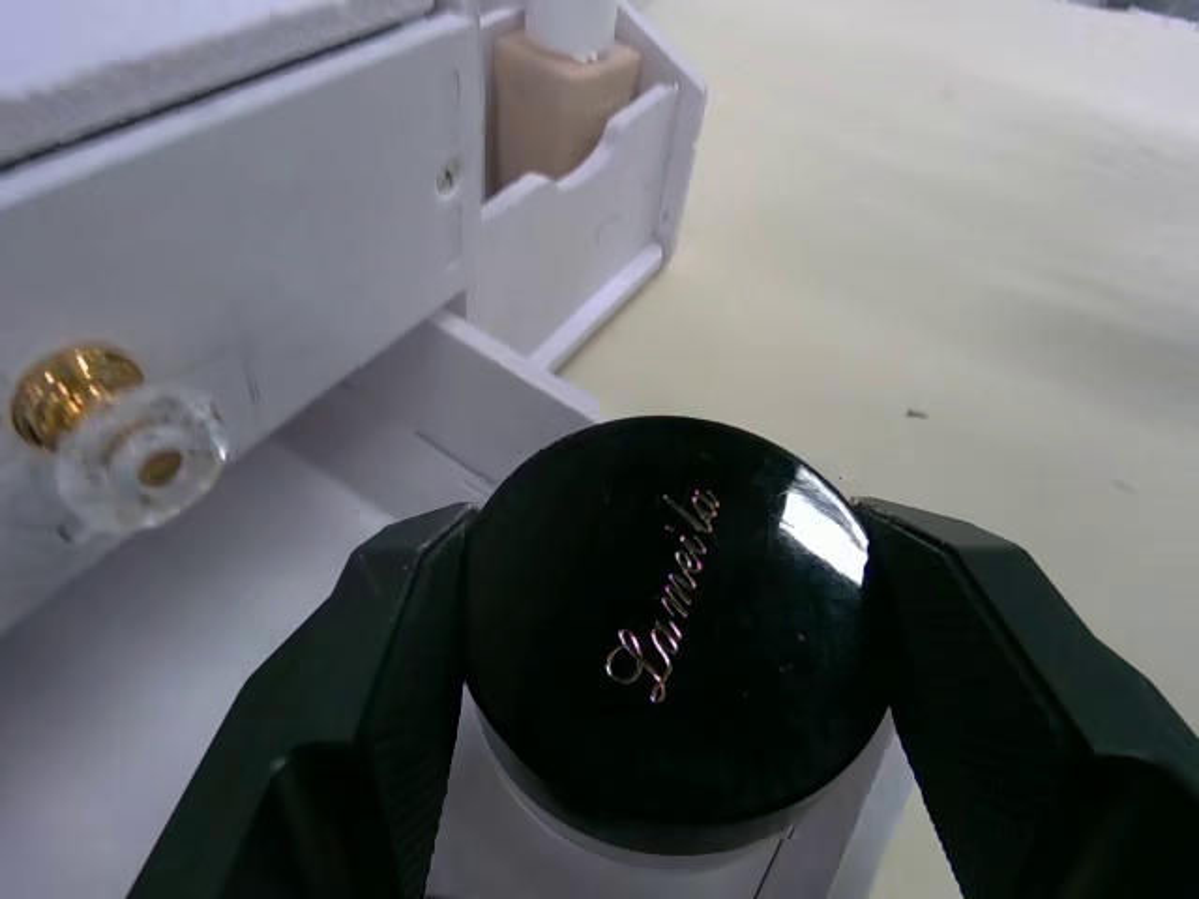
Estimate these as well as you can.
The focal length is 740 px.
> What's the depth of the round black compact at (677, 678) in this frame? Report lengths in centimeters. Roughly is fine. Just the number.
8
> I'd like to know the width of the round black compact at (677, 678). Report lengths in centimeters. Roughly is fine. Just the number.
4
